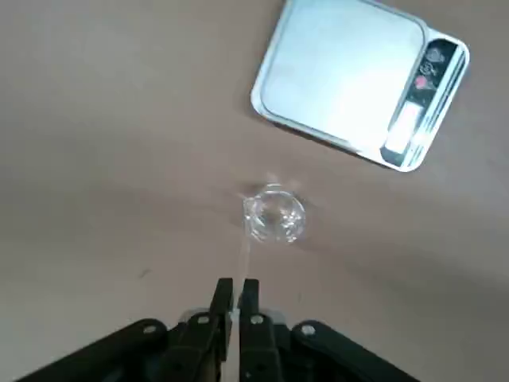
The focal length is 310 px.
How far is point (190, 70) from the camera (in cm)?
35.6
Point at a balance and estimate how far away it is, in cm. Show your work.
Position in the image: (358, 79)
Endpoints: (271, 40), (447, 110)
Size in the image = sqrt((447 - 271)**2 + (110 - 40)**2) = 189 px
Real size ~ 20.6 cm
Distance = focal length * real size / size in the image = 310 * 20.6 / 189 = 33.8 cm
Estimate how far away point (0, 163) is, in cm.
38.3
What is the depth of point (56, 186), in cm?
38.5
